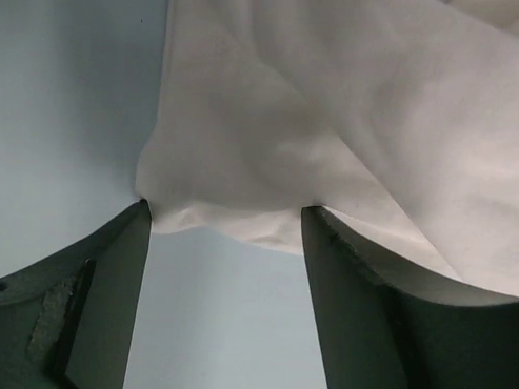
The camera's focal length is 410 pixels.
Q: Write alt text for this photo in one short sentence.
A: Two dark gripper fingers at the edge of a pale, creased cloth on a light blue-grey surface.
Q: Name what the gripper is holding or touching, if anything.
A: A pale piece of fabric
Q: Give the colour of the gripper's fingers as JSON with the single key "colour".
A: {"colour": "black"}
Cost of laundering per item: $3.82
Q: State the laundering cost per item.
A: $3.82
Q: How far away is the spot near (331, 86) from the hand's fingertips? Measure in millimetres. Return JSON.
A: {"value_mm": 58}
